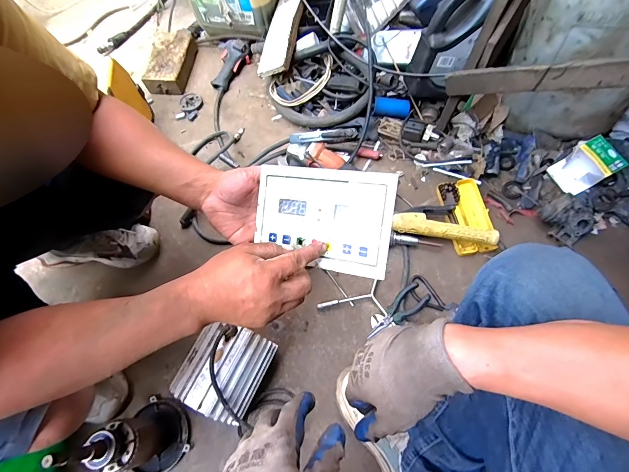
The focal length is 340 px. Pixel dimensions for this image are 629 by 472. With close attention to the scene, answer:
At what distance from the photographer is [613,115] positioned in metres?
0.747

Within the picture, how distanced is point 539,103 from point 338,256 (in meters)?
0.702

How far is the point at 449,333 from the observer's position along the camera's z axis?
301mm

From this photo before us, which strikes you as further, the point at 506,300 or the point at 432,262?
the point at 432,262

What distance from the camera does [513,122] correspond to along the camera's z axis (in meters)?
0.843

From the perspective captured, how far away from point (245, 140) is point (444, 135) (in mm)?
541

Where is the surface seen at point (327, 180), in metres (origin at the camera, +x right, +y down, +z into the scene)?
(0.016, -0.067, 0.409)

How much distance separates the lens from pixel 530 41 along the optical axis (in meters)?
0.702

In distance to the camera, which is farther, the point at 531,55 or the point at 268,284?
the point at 531,55

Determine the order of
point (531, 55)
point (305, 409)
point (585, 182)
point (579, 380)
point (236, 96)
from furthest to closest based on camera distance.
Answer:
point (236, 96)
point (585, 182)
point (531, 55)
point (305, 409)
point (579, 380)

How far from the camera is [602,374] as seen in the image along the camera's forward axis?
0.262 metres

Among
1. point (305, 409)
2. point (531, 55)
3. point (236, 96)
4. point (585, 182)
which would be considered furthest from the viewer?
point (236, 96)

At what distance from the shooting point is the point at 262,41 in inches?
38.17

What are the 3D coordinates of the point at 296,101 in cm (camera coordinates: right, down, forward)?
(-4.9, -37.4, 93.9)

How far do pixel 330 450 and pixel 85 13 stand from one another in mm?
1834

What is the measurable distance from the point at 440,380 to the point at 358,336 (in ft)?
1.530

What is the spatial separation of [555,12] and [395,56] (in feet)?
1.188

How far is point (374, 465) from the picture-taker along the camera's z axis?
2.037 ft

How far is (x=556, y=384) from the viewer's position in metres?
0.265

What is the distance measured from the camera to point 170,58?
3.230ft

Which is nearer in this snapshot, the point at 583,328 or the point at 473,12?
the point at 583,328

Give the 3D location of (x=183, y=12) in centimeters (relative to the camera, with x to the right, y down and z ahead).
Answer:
(-53.3, -90.8, 137.0)

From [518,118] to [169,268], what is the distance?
930 mm
